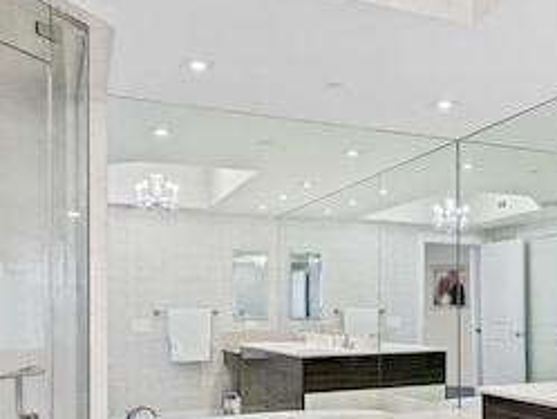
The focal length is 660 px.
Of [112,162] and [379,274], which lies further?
[379,274]

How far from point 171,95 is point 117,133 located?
1.15ft

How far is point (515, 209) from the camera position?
4063 millimetres

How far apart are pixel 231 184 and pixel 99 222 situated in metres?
1.47

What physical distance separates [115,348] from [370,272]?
1.81 meters

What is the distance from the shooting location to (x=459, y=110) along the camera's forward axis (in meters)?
3.60

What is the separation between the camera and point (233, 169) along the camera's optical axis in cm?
456

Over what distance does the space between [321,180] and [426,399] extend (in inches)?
66.3

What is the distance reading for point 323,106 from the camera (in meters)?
3.64

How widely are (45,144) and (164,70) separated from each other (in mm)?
677

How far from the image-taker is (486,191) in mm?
4247

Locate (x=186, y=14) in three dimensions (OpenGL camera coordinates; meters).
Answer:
(-0.30, 0.68, -2.61)

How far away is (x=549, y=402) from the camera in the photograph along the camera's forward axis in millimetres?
2271

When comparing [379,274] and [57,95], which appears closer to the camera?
[57,95]

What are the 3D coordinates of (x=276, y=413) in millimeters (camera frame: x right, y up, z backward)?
(-8, -1196, -3804)

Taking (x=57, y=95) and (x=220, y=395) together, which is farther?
(x=220, y=395)

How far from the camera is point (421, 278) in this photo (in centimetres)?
451

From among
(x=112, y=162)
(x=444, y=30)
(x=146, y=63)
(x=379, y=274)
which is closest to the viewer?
(x=444, y=30)

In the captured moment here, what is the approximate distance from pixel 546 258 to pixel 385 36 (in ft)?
6.16

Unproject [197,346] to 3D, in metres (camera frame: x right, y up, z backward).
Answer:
(-0.45, -0.81, -3.93)

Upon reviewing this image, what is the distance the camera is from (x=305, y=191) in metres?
4.72

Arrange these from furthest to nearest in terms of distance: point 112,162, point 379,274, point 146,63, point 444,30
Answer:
1. point 379,274
2. point 112,162
3. point 146,63
4. point 444,30

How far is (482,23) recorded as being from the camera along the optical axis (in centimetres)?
246
